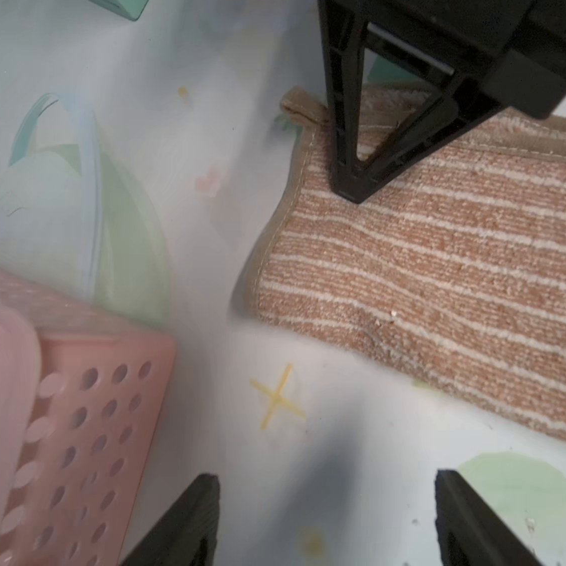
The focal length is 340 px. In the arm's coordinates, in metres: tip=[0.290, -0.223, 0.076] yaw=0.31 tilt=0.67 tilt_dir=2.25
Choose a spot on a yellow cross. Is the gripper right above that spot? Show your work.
Yellow cross: pixel (275, 397)
Where the gripper would land: (366, 416)
Offset right in the image ≈ -0.044 m
Offset up in the image ≈ 0.006 m
Image right, in the arm's axes = (cos(yaw), sin(yaw)) = (cos(0.31), sin(0.31)) = (0.952, 0.305)
Image up, in the arm's axes = (-sin(yaw), cos(yaw)) = (-0.305, 0.952)
Move = offset right × image right + offset up × image up = -0.044 × (0.952, 0.305) + 0.006 × (-0.305, 0.952) = (-0.044, -0.008) m
Target = tip + move = (0.290, -0.223) + (-0.044, -0.008) = (0.246, -0.231) m
Distance to move = √((-0.044)² + (-0.008)²) = 0.045 m
Lined up (within 0.02 m)? 0.045 ≥ 0.02, so no
